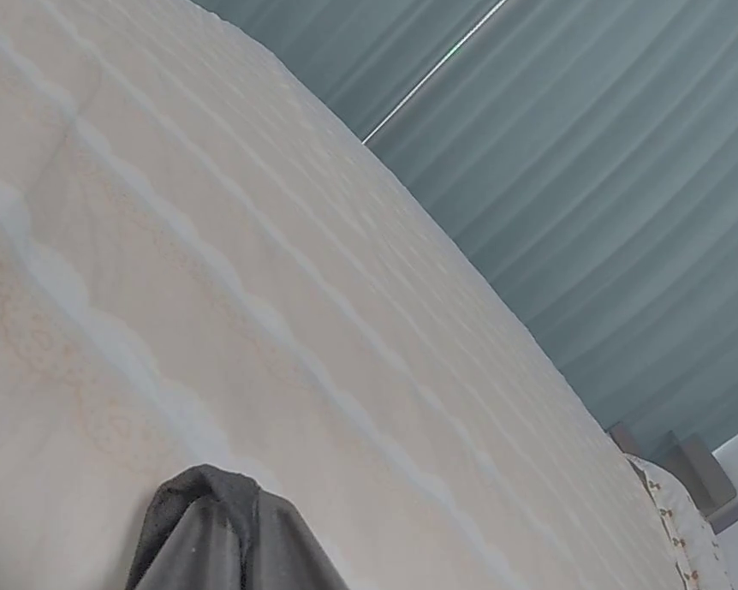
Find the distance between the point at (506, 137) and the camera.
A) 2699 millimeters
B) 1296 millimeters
B
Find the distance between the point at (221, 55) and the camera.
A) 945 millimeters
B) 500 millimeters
B
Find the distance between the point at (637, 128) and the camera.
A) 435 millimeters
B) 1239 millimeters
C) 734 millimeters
B
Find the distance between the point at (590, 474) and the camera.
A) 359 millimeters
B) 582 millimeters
B
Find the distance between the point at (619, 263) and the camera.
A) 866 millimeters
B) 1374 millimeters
B
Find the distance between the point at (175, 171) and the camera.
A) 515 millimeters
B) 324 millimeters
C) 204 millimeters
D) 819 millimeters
C
